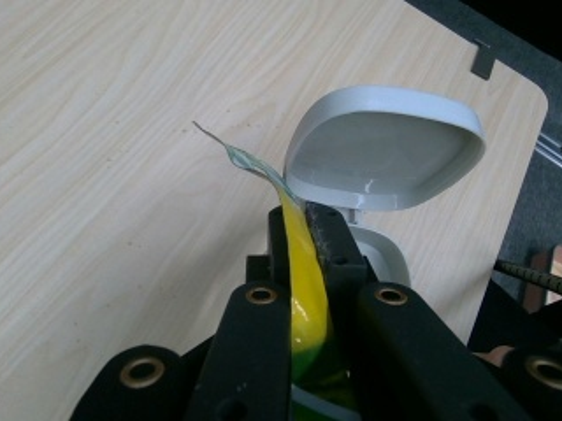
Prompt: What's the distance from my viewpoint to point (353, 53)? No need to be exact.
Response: ~38cm

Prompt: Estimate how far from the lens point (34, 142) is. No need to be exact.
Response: ~28cm

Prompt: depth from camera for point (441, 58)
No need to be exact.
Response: ~40cm

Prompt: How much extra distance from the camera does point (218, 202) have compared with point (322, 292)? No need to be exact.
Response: ~21cm

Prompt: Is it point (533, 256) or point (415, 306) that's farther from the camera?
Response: point (533, 256)

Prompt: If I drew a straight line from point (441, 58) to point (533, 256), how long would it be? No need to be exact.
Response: ~90cm

